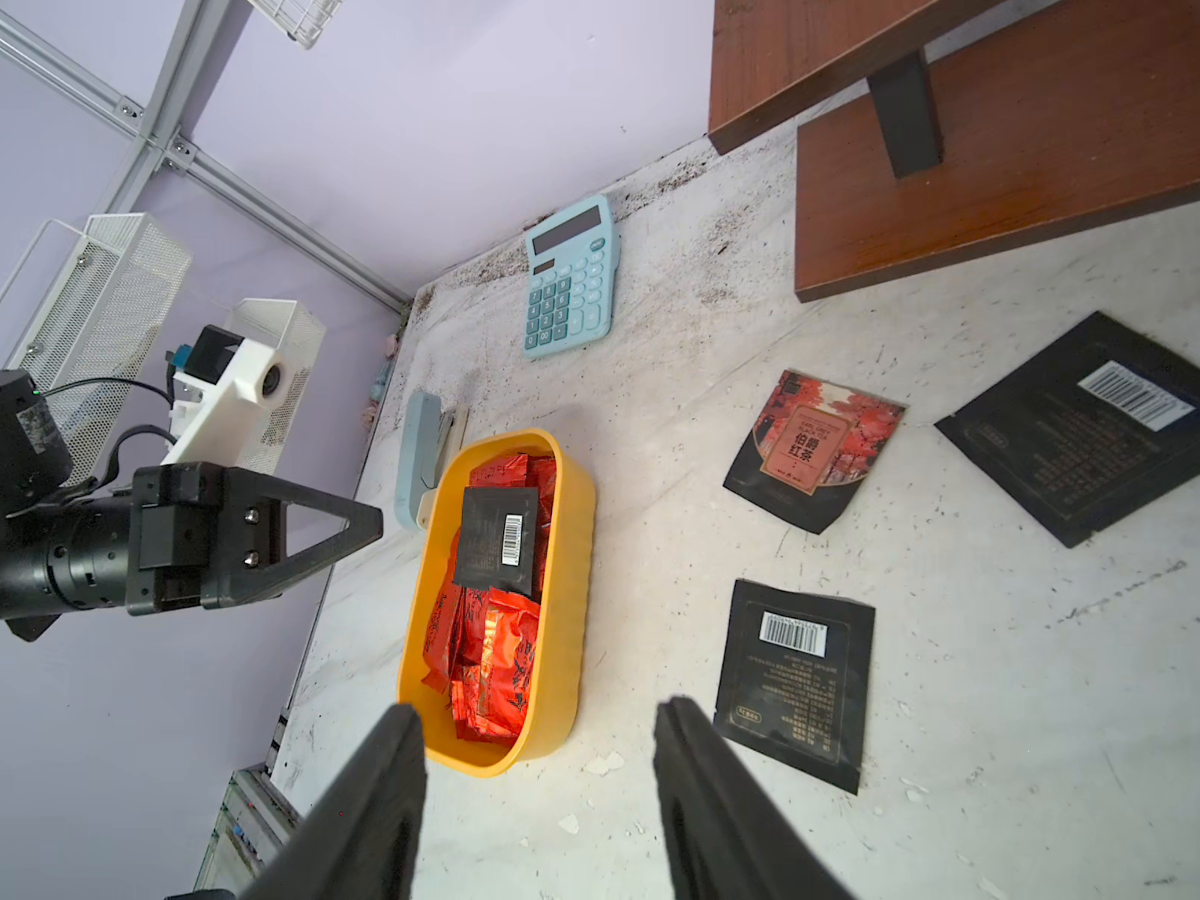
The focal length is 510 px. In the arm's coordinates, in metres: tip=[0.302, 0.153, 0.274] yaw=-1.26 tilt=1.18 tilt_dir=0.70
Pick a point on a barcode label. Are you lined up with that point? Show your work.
Barcode label: at (801, 635)
Going straight down, the gripper lands at: (878, 768)
Offset right in the image ≈ -0.019 m
Offset up in the image ≈ 0.062 m
Image right, in the arm's axes = (cos(yaw), sin(yaw)) = (cos(-1.26), sin(-1.26)) = (0.306, -0.952)
Image up, in the arm's axes = (-sin(yaw), cos(yaw)) = (0.952, 0.306)
Move = offset right · image right + offset up · image up = -0.019 · (0.306, -0.952) + 0.062 · (0.952, 0.306) = (0.053, 0.037) m
Target = tip + move = (0.302, 0.153) + (0.053, 0.037) = (0.355, 0.190) m
Length of the move = √(0.053² + 0.037²) = 0.065 m
Lined up (within 0.02 m)? 0.065 ≥ 0.02, so no
